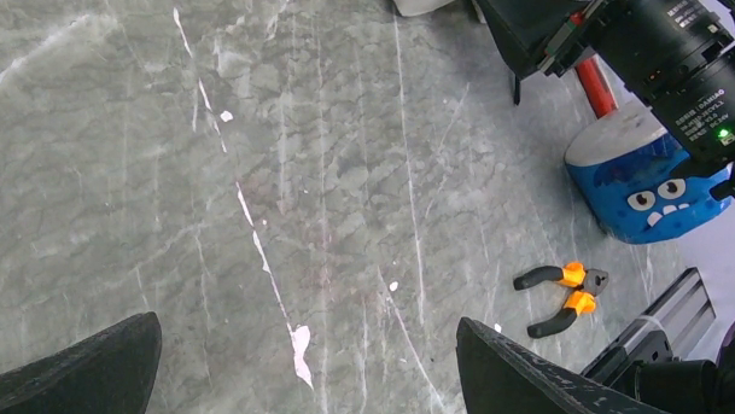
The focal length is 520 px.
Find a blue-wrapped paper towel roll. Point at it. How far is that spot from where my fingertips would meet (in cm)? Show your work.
Where the fingertips would meet: at (305, 327), depth ≈ 14.9 cm
Blue-wrapped paper towel roll: at (624, 153), depth ≈ 45.1 cm
Ahead = object depth − fingertip depth = 45.1 − 14.9 = 30.2 cm
Right of the fingertips ≈ 26.6 cm
Down from the fingertips ≈ -11.6 cm
Total distance = √(ahead² + right² + down²) = √(30.2² + 26.6² + (-11.6)²) = 41.9 cm
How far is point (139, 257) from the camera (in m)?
0.24
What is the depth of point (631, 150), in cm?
44.5
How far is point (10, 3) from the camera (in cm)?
22.6
